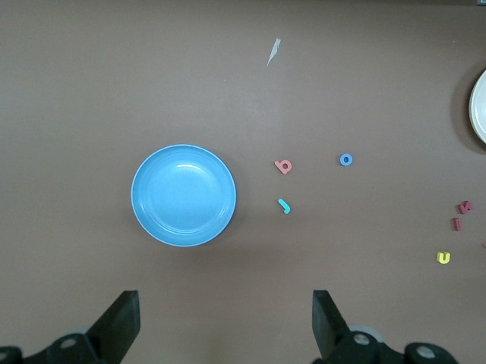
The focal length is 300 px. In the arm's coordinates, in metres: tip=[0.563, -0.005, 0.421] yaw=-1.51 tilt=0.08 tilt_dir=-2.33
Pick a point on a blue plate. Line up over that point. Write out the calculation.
Blue plate: pixel (183, 186)
Where the gripper would land: (229, 187)
Offset right in the picture ≈ -0.091 m
Offset up in the picture ≈ 0.003 m
Picture right, in the arm's axes = (cos(yaw), sin(yaw)) = (cos(-1.51), sin(-1.51)) = (0.061, -0.998)
Picture up, in the arm's axes = (-sin(yaw), cos(yaw)) = (0.998, 0.061)
Move = offset right × picture right + offset up × picture up = -0.091 × (0.061, -0.998) + 0.003 × (0.998, 0.061) = (-0.003, 0.091) m
Target = tip + move = (0.563, -0.005) + (-0.003, 0.091) = (0.560, 0.086) m
Distance to move = √((-0.003)² + 0.091²) = 0.091 m
Lined up already (within 0.02 m)? 0.091 ≥ 0.02, so no
